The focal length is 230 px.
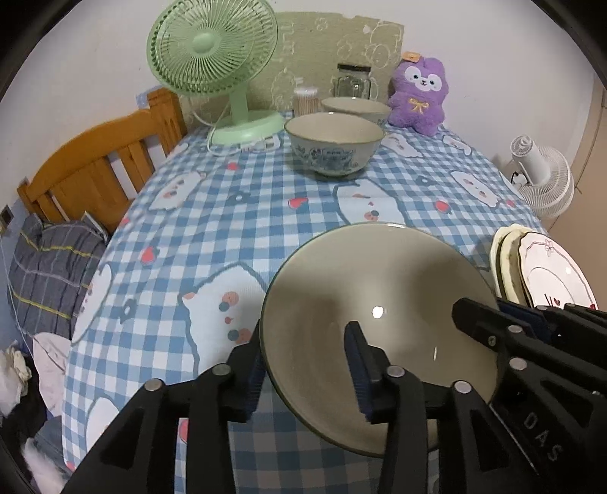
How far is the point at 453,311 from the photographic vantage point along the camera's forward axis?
0.368 feet

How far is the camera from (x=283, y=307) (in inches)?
4.50

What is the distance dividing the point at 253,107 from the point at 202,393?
0.612m

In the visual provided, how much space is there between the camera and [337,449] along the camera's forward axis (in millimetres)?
118

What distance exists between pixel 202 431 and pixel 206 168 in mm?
371

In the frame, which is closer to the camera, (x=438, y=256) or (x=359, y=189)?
(x=438, y=256)

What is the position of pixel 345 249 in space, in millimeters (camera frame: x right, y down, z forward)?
(24, -10, 142)

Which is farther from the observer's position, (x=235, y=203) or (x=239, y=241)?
(x=235, y=203)

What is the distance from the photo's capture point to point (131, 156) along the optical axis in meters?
0.483

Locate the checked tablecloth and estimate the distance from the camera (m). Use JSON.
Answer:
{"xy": [213, 228], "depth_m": 0.241}

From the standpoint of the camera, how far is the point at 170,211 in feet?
0.864

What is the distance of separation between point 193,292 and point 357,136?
0.288 m

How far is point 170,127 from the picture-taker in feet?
1.439

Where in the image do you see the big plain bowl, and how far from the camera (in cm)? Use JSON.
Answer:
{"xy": [379, 304], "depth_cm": 14.7}

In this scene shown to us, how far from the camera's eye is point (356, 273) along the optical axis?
14.5cm

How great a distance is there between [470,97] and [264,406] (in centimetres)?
84.0

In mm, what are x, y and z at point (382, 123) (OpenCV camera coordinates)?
(129, -239, 324)

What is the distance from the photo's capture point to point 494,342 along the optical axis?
76 millimetres

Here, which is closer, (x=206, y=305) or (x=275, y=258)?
(x=206, y=305)
